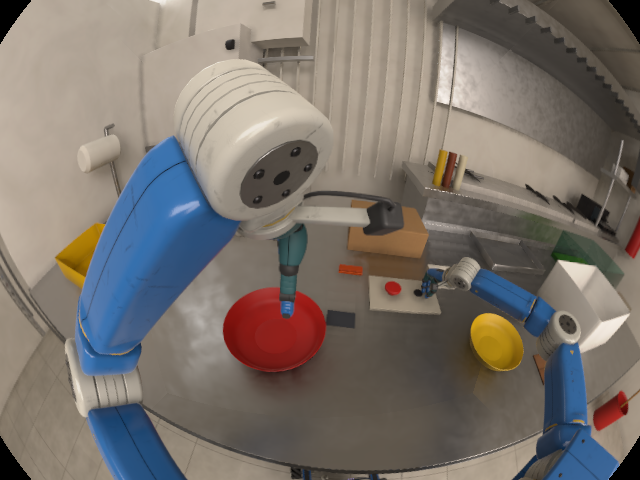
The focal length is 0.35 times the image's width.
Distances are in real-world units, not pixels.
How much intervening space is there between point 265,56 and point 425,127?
1367 mm

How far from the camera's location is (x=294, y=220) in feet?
0.54

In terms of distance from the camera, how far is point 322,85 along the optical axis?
4.795 feet

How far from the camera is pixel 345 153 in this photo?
5.733 feet

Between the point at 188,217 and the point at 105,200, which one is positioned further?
the point at 105,200

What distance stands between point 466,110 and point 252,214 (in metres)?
1.95

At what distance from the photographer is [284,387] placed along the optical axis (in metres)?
0.47

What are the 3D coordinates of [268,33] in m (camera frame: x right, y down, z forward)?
(-0.328, -1.317, 0.989)

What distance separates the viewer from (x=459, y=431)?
34.3cm

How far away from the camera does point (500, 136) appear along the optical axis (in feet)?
4.55

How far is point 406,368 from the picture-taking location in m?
0.52

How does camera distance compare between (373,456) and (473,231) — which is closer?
(373,456)

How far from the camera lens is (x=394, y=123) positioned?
5.078 feet

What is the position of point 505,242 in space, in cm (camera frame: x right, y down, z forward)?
(119.6, 1.6, 111.5)

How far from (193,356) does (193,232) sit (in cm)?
60.2

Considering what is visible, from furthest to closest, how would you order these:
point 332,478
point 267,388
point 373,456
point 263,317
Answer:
point 332,478, point 263,317, point 267,388, point 373,456

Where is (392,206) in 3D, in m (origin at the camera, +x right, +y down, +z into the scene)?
(0.042, -0.019, 0.125)

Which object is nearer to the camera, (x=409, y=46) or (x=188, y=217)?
(x=188, y=217)

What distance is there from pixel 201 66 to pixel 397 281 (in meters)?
1.65

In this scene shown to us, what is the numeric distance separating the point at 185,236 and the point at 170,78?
1762 millimetres

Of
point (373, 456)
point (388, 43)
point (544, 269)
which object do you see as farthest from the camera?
point (388, 43)

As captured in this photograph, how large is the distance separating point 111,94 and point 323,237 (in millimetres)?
1750

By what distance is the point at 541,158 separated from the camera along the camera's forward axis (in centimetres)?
135.4
